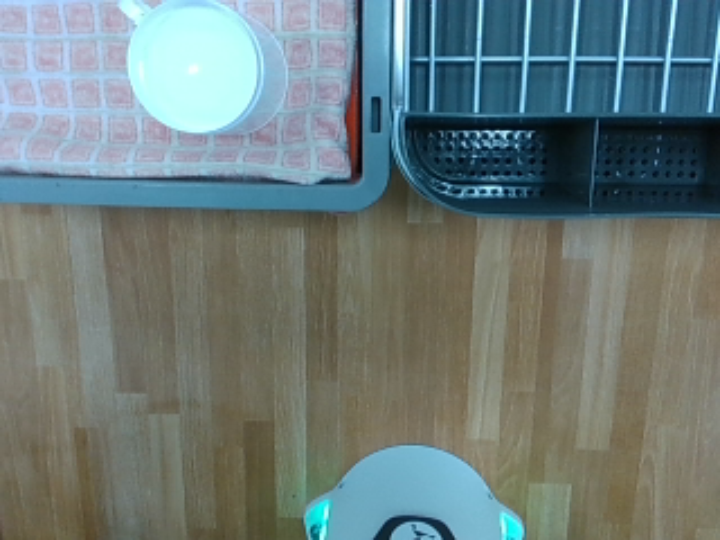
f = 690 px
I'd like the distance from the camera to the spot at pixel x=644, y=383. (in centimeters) 55.7 cm
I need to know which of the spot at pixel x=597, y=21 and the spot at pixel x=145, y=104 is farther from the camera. The spot at pixel x=597, y=21
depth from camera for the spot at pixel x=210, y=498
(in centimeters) 60.7 cm
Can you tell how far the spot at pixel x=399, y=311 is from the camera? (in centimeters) 55.3 cm
